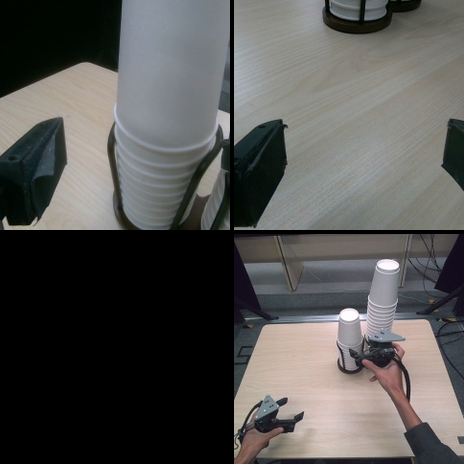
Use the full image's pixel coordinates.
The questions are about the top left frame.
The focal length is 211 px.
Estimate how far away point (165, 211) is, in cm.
20.6
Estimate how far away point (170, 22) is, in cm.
11.1
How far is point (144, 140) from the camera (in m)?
0.159
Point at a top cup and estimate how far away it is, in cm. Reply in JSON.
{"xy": [173, 71], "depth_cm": 12.4}
